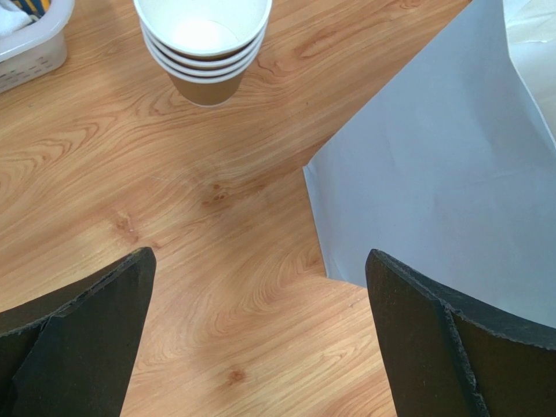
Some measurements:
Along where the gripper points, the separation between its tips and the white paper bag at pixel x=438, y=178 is 3.1 cm.
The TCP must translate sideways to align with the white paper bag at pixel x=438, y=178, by 7.5 cm to the right.
